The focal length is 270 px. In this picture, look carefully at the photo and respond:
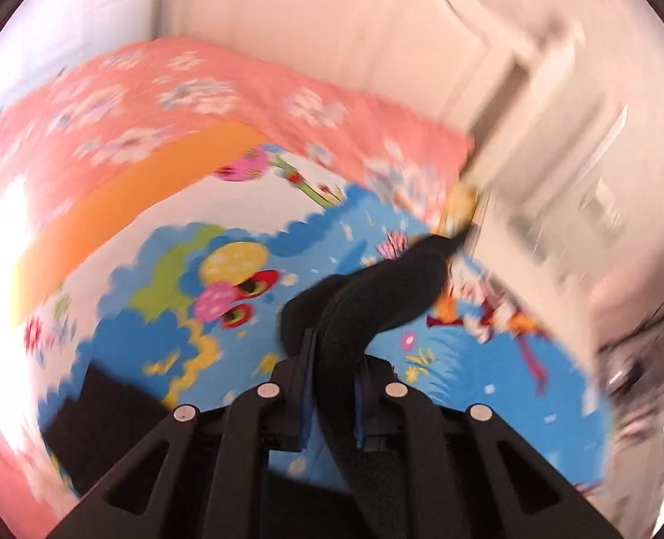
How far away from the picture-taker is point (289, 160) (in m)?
0.410

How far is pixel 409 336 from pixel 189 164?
39.3 centimetres

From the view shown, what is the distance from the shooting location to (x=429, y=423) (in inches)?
2.37

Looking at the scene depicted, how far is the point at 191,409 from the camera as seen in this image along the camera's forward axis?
0.065 metres

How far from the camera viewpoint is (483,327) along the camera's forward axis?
0.318 m

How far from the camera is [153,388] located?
20.7 centimetres

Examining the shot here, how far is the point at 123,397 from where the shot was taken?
190 millimetres

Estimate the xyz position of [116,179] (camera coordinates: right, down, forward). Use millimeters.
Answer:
(-340, -142, 316)

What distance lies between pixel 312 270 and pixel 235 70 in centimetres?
68.4

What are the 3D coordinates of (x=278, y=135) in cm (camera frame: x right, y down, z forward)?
(-9.6, -23.9, 44.3)

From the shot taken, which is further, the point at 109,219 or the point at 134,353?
the point at 109,219

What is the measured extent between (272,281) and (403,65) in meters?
0.654

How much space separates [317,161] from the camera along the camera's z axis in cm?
42.6

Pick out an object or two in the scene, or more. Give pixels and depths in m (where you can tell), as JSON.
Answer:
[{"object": "black pants", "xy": [380, 298]}, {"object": "pink flowered blanket", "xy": [157, 94], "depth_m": 0.486}, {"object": "orange strip", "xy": [148, 187], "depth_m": 0.318}]

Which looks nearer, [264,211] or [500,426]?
[500,426]

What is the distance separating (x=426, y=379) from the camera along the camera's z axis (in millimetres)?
266

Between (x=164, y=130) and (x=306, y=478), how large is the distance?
0.589 m

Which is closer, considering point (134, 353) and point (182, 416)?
point (182, 416)
